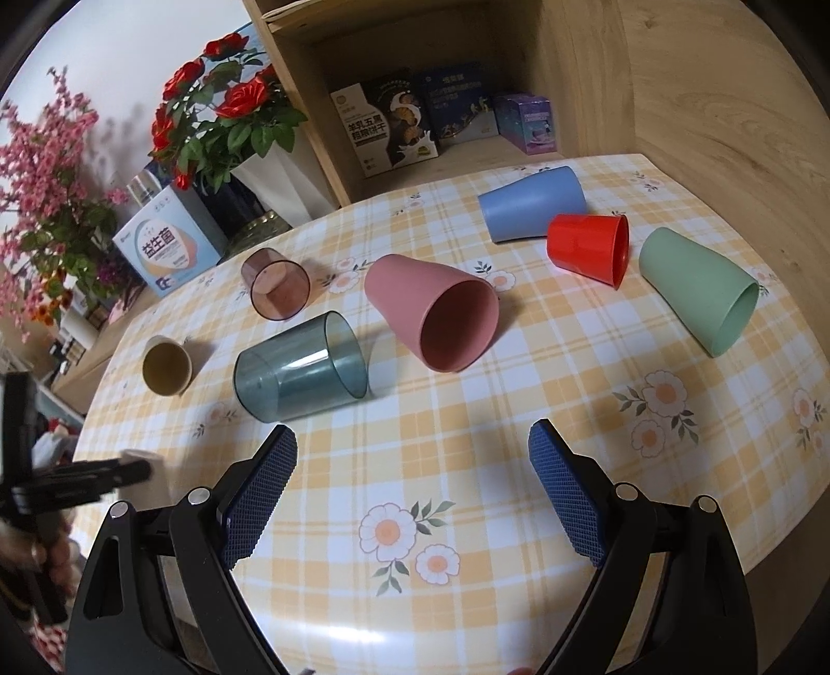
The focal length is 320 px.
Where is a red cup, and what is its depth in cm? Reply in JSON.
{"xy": [583, 244], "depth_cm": 22.8}
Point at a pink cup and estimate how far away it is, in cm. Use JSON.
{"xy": [462, 322], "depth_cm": 25.1}
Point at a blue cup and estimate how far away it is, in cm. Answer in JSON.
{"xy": [520, 209], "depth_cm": 28.2}
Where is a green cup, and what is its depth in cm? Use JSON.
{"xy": [681, 280], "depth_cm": 17.7}
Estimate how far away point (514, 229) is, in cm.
29.7
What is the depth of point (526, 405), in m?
0.206
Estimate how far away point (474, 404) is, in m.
0.220
